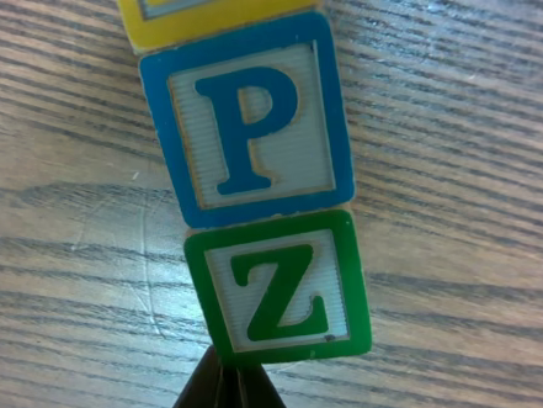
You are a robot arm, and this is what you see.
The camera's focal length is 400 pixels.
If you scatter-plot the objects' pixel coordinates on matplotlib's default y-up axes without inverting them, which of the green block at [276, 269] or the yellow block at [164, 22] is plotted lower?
the yellow block
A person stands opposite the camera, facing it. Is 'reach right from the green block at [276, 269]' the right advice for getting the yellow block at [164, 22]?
yes
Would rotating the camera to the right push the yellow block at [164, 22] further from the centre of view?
yes
